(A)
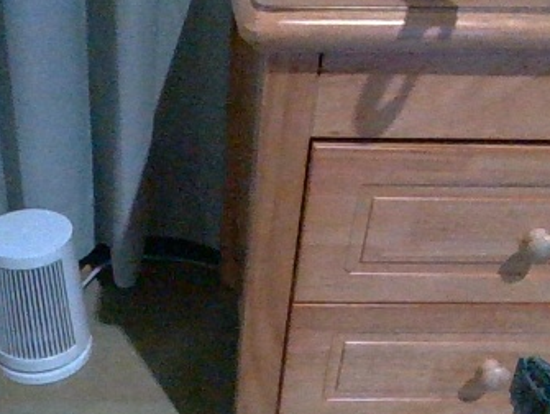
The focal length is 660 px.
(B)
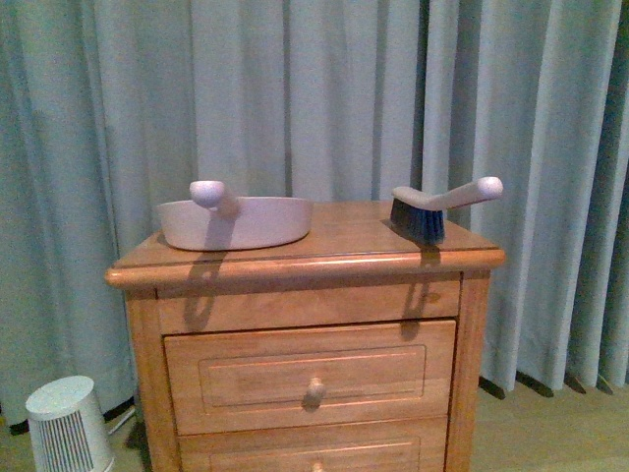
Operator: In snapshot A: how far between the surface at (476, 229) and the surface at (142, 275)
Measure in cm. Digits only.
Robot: 60.3
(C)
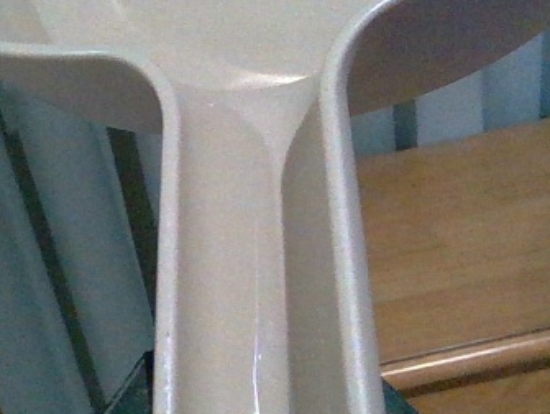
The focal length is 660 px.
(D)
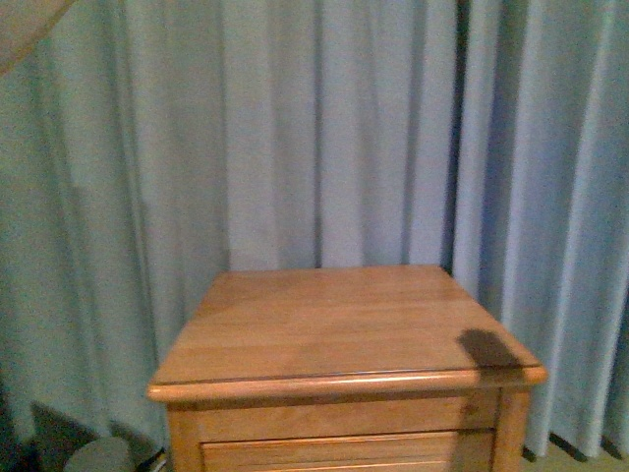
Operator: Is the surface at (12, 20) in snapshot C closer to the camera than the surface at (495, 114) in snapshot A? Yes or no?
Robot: Yes.
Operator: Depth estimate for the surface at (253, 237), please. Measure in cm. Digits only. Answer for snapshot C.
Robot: 10.3
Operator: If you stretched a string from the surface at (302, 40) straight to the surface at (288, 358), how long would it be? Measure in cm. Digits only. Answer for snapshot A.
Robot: 29.1
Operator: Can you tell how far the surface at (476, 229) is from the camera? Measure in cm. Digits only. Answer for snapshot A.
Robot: 53.1
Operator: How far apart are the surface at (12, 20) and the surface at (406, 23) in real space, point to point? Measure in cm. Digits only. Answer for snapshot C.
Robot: 13.5
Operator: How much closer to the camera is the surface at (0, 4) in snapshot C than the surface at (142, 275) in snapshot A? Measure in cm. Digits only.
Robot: 81.3
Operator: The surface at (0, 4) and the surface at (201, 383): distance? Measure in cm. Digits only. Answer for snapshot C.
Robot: 15.5
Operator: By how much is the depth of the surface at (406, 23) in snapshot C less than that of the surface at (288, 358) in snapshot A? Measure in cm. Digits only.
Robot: 48.9
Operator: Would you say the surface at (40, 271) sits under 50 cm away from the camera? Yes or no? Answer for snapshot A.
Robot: No.
